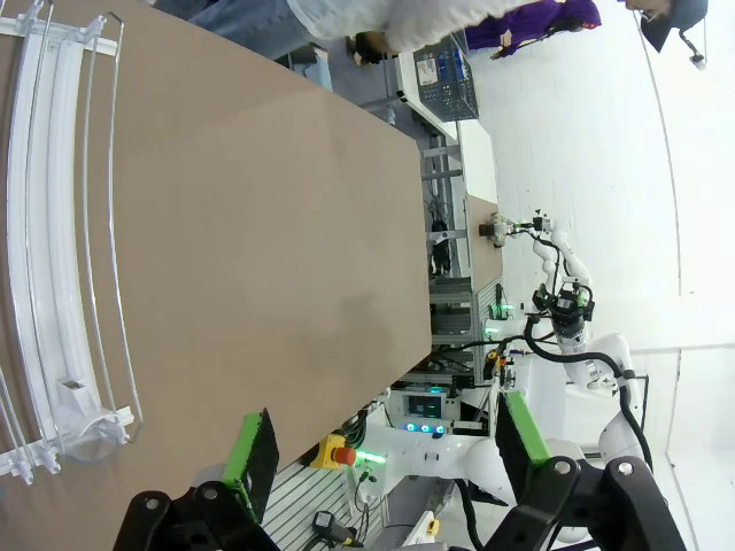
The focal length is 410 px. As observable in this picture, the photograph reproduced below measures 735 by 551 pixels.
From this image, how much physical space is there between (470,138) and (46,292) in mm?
2935

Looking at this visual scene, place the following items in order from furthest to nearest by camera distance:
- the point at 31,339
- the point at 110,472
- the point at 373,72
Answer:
the point at 373,72 → the point at 110,472 → the point at 31,339

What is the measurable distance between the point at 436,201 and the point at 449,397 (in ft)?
6.829

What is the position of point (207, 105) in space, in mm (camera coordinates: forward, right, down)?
(434, -202, -229)

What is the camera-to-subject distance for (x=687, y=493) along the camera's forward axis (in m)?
2.951

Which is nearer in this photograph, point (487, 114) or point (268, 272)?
point (268, 272)

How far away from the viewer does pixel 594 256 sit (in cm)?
403.9

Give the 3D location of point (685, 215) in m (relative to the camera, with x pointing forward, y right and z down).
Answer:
(3.515, 3.291, -0.862)

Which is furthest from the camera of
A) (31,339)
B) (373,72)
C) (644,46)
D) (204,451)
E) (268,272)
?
(644,46)

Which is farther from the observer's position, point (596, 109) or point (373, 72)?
point (596, 109)

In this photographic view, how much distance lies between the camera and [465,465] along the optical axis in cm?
86.9

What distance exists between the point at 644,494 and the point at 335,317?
0.637 metres

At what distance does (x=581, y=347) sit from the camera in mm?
934

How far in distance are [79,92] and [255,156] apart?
0.264 meters

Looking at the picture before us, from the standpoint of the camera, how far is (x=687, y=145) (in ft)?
11.191

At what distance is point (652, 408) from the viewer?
377.2 centimetres

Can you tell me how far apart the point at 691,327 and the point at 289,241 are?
15.030 feet

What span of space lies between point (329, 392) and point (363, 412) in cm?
38.2

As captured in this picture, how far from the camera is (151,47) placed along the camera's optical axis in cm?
34.7

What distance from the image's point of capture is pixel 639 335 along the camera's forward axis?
383.6cm

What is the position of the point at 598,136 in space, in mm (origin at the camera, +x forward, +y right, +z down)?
(3880, 2445, -1757)

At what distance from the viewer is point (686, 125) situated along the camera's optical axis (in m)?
3.385

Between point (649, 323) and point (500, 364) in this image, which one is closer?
point (500, 364)
